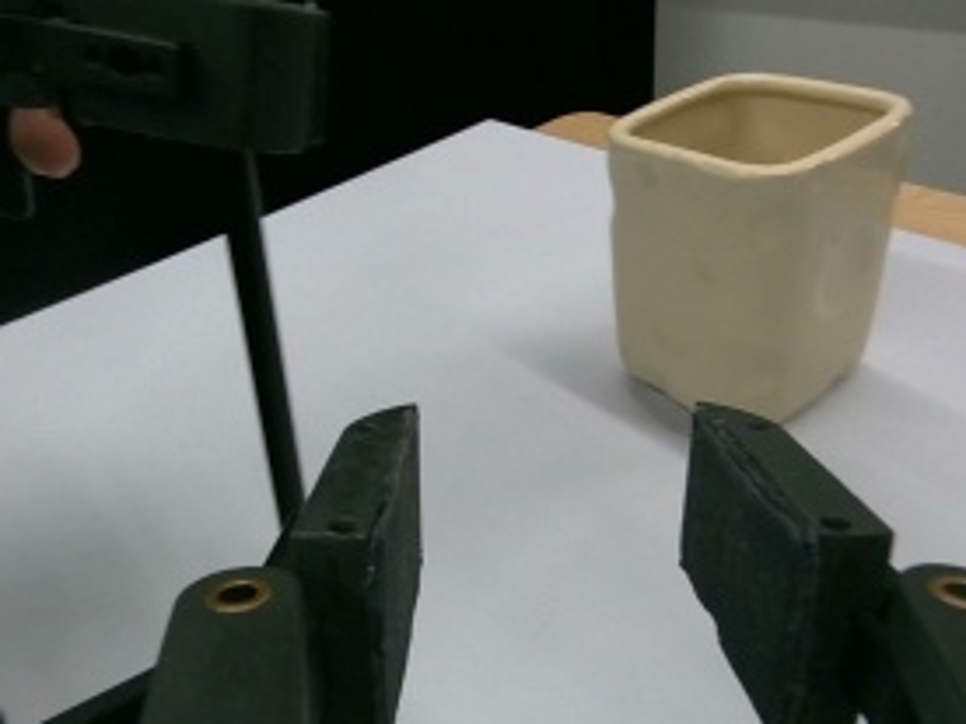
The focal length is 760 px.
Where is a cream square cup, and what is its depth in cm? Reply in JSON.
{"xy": [736, 173], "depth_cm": 22.8}
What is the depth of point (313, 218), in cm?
52.1
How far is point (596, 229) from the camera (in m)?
0.45
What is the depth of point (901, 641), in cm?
6.7
